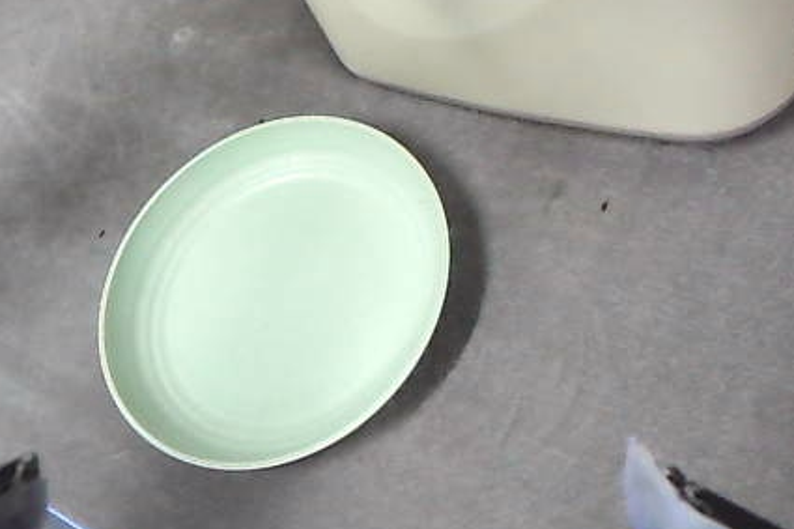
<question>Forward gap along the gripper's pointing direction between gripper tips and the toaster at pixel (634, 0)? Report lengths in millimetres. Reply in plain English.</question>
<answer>Along where the gripper points, the separation between its tips and the toaster at pixel (634, 0) is 219 mm.</answer>
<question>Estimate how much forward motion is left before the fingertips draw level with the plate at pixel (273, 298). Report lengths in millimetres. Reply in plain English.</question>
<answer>Along where the gripper points, the separation between its tips and the plate at pixel (273, 298) is 307 mm.</answer>
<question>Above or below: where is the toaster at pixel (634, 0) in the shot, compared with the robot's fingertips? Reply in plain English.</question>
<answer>In the shot, the toaster at pixel (634, 0) is above the robot's fingertips.</answer>
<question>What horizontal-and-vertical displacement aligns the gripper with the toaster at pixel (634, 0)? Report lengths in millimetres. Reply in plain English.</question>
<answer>Lining the jaws up with the toaster at pixel (634, 0) requires a translation of 108 mm to the right and 68 mm up.</answer>
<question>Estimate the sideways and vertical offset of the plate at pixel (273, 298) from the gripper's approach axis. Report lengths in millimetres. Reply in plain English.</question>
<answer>The in-plane displacement from the gripper axis to the plate at pixel (273, 298) amounts to 37 mm to the left and 82 mm down.</answer>
